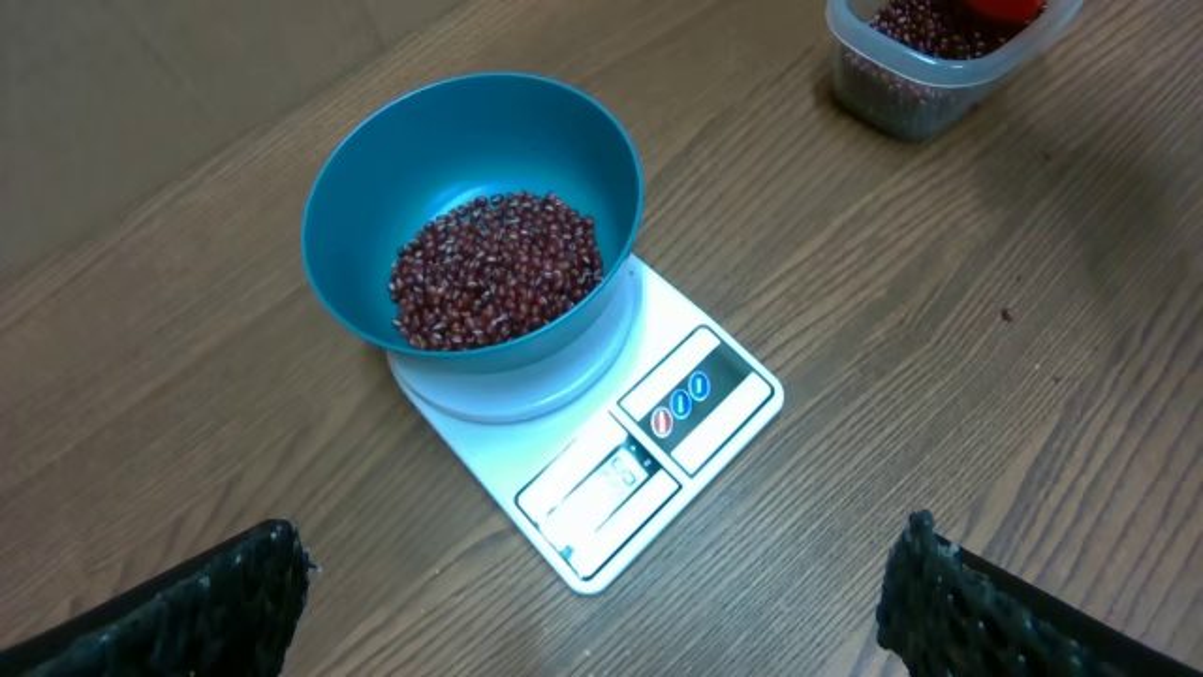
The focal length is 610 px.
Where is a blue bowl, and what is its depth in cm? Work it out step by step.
Position in the image: (495, 132)
Edges: (436, 359), (508, 74)
Span in pixels = √((508 − 436)² + (359 − 74)²) = 294 px
Physical span ≈ 15.8 cm
Distance from the camera = focal length × physical span / span in pixels = 610 × 15.8 / 294 = 32.8 cm
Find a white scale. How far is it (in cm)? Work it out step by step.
Position in the image: (594, 435)
Edges: (483, 485), (676, 292)
Span in pixels = √((676 − 483)² + (485 − 292)²) = 273 px
Physical span ≈ 15.0 cm
Distance from the camera = focal length × physical span / span in pixels = 610 × 15.0 / 273 = 33.5 cm
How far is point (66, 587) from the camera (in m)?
0.332
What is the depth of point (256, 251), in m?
0.426
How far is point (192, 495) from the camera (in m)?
0.349
